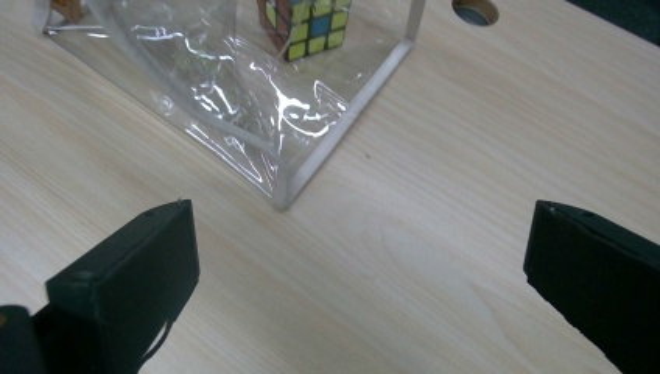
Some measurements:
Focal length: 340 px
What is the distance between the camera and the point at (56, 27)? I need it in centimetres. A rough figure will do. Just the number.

27

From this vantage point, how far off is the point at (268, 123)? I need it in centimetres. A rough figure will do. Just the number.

26

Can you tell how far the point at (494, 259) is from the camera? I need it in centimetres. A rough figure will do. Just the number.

23

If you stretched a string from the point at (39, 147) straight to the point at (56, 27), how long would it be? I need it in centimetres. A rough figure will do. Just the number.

11

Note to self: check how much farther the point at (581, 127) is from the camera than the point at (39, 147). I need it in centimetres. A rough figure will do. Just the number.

6

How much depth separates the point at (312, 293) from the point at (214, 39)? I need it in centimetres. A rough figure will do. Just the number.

8

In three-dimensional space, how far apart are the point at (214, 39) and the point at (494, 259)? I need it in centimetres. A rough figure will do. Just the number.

28

